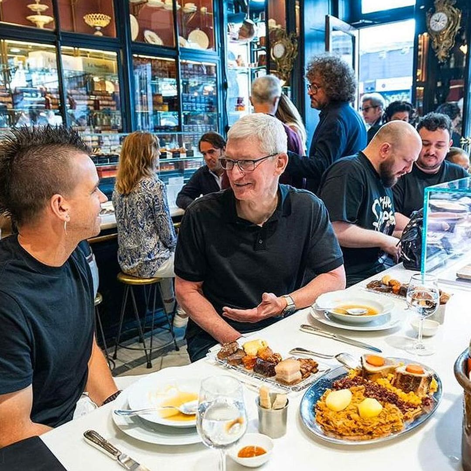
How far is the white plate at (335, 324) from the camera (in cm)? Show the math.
Edge pixels: (311, 318), (403, 319)
True span across the line of sight ≈ 28.7 cm
Span in pixels = √((403 - 311)² + (319 - 318)²) = 92 px
Focal length ≈ 490 px
Depth = focal length · true span / span in pixels = 490 · 28.7 / 92 = 152.9 cm
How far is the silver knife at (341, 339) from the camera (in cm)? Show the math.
Edge pixels: (300, 326), (381, 352)
True span across the line of sight ≈ 25.2 cm
Span in pixels = √((381 - 300)² + (352 - 326)²) = 85 px
Depth = focal length · true span / span in pixels = 490 · 25.2 / 85 = 145.3 cm
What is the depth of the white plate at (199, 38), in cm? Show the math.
Edge pixels: (187, 39), (209, 39)
True span across the line of sight ≈ 27.7 cm
Span in pixels = 209 - 187 = 22 px
Depth = focal length · true span / span in pixels = 490 · 27.7 / 22 = 617.0 cm
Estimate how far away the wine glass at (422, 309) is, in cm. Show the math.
Edge pixels: (424, 274), (419, 355)
True span across the line of sight ≈ 22.9 cm
Span in pixels = √((424 - 419)² + (355 - 274)²) = 81 px
Depth = focal length · true span / span in pixels = 490 · 22.9 / 81 = 138.5 cm
